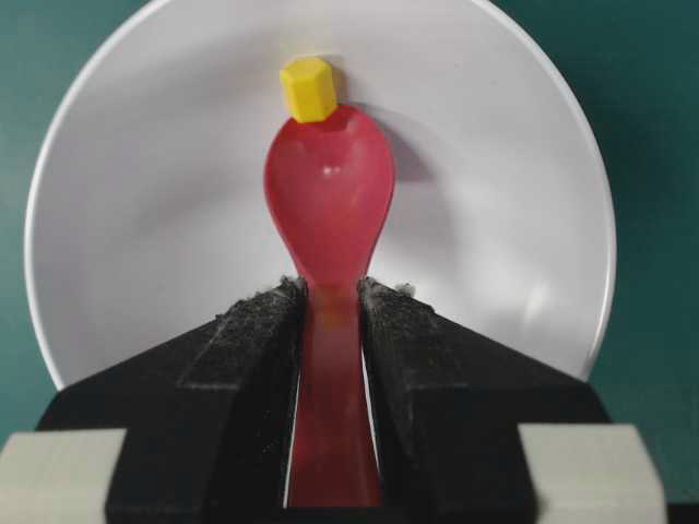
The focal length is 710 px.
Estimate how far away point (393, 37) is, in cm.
20.0
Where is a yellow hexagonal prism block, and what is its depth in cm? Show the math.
Position in the image: (307, 76)
Opposite edges: (303, 58), (313, 121)
Apparent size = √((313 − 303)² + (121 − 58)²) = 64 px
Physical size ≈ 1.9 cm
Depth = focal length × physical size / apparent size = 710 × 1.9 / 64 = 21.1 cm
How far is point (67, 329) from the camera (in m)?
0.200
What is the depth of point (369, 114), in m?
0.227
